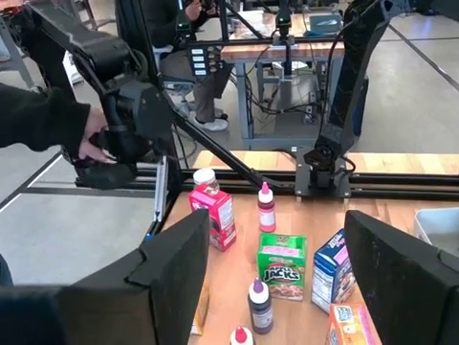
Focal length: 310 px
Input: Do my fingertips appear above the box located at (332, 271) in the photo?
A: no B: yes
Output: B: yes
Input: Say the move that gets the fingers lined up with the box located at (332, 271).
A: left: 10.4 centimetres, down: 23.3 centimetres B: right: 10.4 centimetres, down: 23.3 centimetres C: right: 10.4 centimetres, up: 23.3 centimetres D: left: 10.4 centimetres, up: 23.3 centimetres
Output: B: right: 10.4 centimetres, down: 23.3 centimetres
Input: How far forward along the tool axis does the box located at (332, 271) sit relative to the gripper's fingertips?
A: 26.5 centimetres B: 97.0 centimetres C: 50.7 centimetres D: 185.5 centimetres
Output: A: 26.5 centimetres
